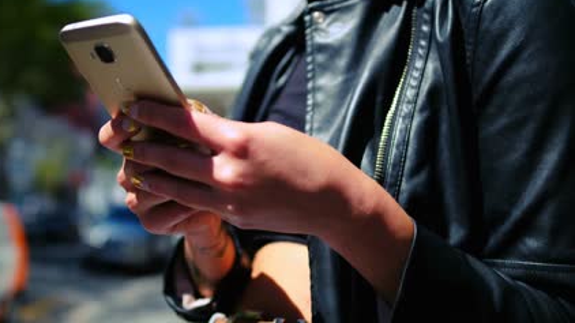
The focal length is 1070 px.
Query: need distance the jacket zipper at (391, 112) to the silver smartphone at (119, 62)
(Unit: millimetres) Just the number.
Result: 213
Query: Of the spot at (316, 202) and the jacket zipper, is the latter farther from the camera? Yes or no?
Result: Yes
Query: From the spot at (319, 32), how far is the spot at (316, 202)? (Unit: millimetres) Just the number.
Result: 267
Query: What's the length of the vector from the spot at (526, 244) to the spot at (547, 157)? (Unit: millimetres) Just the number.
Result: 60
